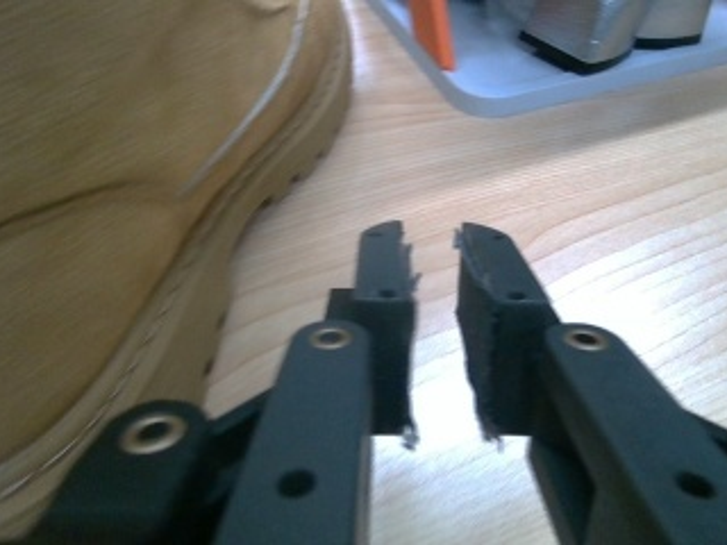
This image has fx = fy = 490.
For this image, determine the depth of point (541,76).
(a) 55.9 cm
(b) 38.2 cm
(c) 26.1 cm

c

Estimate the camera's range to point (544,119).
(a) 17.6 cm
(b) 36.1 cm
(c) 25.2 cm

c

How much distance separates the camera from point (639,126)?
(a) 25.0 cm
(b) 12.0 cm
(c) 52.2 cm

a

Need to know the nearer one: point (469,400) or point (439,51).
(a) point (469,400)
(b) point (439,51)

a

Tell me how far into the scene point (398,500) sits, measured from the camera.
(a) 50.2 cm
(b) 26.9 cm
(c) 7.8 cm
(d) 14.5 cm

d

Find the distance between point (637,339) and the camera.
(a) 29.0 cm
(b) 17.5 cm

b

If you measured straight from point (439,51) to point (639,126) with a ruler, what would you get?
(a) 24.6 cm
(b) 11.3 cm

b

